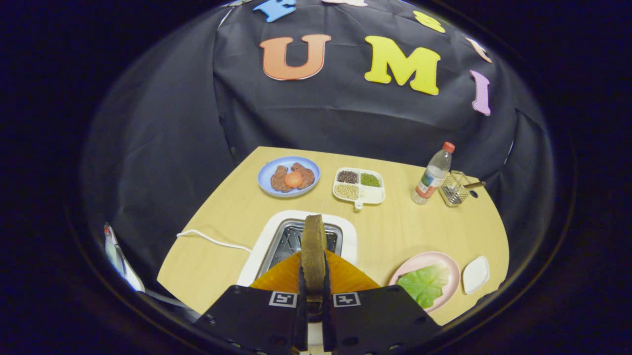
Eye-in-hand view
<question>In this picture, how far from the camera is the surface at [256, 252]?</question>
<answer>approximately 0.156 m</answer>
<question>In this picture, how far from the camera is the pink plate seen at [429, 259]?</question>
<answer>approximately 0.266 m</answer>
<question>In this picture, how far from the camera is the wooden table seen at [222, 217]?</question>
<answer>approximately 0.375 m</answer>
